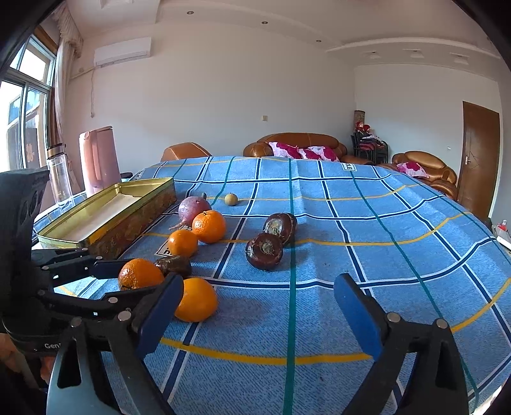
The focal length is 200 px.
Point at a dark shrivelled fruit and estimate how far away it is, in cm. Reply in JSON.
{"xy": [265, 250], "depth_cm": 20.1}
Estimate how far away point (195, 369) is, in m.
0.102
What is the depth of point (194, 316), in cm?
13.2
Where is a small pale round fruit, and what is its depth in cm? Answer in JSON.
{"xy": [231, 199], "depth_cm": 36.7}
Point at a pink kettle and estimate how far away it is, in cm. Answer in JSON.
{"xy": [100, 166], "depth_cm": 42.1}
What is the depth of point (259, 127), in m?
2.780
